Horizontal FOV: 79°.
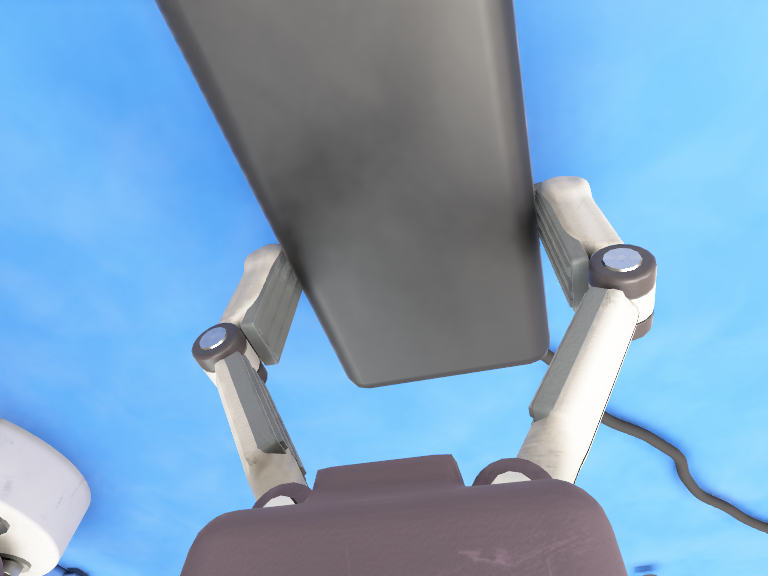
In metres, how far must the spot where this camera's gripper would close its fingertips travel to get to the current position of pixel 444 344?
0.034

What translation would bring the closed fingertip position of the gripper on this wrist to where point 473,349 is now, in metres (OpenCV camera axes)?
(0.021, 0.029, 0.017)

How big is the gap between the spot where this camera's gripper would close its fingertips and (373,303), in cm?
1.9

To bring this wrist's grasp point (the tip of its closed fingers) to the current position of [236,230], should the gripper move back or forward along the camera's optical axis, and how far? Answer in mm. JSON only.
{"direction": "forward", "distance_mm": 52}

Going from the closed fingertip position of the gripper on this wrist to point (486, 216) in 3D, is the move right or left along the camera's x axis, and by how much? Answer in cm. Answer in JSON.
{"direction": "right", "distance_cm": 1.8}

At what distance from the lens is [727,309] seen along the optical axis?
0.193 meters

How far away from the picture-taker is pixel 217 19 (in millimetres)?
92

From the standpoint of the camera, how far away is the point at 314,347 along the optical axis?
0.220 m

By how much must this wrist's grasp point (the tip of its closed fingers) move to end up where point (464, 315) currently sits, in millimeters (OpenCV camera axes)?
(17, 18, 8)

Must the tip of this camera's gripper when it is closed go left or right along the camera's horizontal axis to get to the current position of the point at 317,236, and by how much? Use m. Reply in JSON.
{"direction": "left", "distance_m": 0.024}

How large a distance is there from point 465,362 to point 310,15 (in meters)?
0.105

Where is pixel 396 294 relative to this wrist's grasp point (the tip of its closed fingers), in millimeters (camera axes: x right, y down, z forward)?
(-3, 12, 5)

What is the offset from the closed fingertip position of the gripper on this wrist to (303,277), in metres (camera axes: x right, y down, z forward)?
(-0.030, 0.007, 0.004)

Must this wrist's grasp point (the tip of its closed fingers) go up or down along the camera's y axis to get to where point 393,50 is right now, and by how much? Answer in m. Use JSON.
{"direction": "up", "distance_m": 0.038}

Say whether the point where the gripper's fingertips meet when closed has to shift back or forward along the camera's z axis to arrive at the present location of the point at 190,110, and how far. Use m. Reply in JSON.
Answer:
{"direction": "forward", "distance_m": 0.024}

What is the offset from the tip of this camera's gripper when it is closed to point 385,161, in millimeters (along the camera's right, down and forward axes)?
(-7, -20, -20)

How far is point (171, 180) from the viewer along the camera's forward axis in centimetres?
16.9

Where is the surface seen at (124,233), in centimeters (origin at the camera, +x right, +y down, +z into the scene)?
(-10.2, -2.1, 18.5)

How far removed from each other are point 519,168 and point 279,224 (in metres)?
0.061

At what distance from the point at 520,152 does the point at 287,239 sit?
2.44 inches
